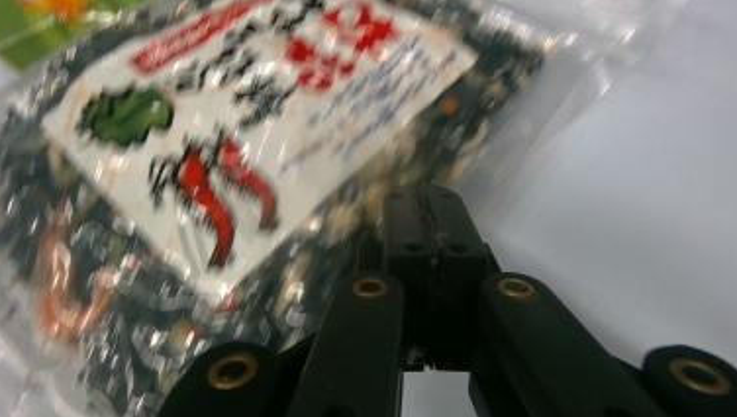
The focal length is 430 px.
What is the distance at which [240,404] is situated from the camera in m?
0.052

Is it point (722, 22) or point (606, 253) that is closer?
point (606, 253)

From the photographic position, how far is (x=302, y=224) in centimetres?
13.6

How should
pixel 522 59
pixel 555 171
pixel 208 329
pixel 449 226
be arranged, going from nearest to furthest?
pixel 449 226, pixel 208 329, pixel 555 171, pixel 522 59

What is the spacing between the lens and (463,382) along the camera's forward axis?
0.392ft

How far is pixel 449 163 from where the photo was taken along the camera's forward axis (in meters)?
0.149

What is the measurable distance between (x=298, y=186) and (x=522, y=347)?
0.097m

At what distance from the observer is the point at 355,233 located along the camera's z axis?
0.448ft

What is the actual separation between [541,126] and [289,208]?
0.315 ft

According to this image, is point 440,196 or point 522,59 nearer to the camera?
point 440,196

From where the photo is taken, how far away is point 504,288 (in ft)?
0.237

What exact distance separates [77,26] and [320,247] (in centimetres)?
16.5

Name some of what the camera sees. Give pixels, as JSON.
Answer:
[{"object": "clear seaweed snack bag", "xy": [255, 151]}]

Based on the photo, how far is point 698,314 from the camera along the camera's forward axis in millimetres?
121

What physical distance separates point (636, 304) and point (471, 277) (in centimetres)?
7.9

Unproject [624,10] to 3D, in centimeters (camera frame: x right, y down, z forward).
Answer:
(10.8, -8.3, 17.5)

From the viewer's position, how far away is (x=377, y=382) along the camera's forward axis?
0.173 ft

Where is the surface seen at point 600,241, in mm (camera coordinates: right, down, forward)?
(74, 11, 134)
